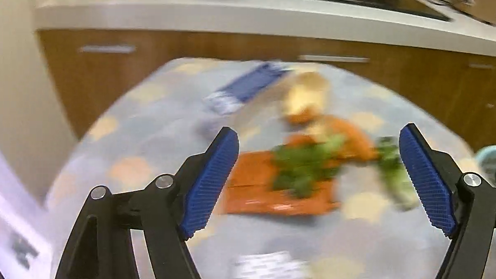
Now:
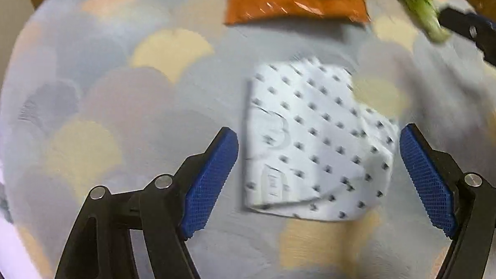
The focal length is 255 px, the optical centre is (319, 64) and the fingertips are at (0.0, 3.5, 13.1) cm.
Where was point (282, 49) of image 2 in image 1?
[263, 239]
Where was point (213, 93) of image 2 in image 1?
[211, 267]
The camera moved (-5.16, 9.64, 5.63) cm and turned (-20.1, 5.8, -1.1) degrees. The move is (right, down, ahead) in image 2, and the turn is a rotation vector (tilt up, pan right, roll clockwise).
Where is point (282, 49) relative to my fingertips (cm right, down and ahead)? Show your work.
In image 1: (263, 239)
Lens distortion: too large to triangulate
Depth ≈ 18.0 cm
Right of the camera = (x - centre x) · depth / focal length = (282 - 319) · 18.0 / 255 = -2.6 cm
Down from the camera = (y - centre y) · depth / focal length = (49 - 64) · 18.0 / 255 = -1.1 cm
From the fingertips = (right, down, depth) - fingertips = (-2.6, -1.1, 18.0) - (0.0, 3.5, 13.1) = (-2.6, -4.6, 4.9) cm
Between the fingers? no
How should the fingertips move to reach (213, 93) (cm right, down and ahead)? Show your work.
In image 1: (211, 267)
Lens distortion: too large to triangulate
Depth ≈ 14.3 cm
Right of the camera ≈ -6.4 cm
Down from the camera ≈ 1.8 cm
From the fingertips = (right, down, depth) - fingertips = (-6.4, 1.8, 14.3) - (0.0, 3.5, 13.1) = (-6.4, -1.7, 1.2) cm
Between the fingers? no
